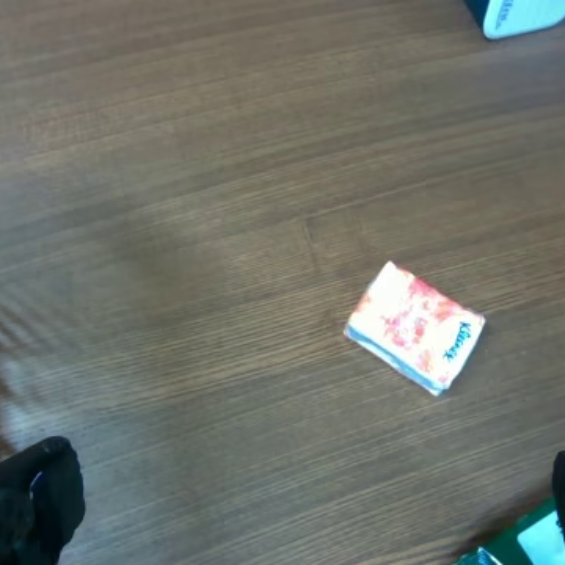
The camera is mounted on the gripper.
the small red-and-white tissue packet at <410, 324> side-to-side offset:
5.2cm to the right
gripper advance to level with the small red-and-white tissue packet at <410, 324>:
20.2cm
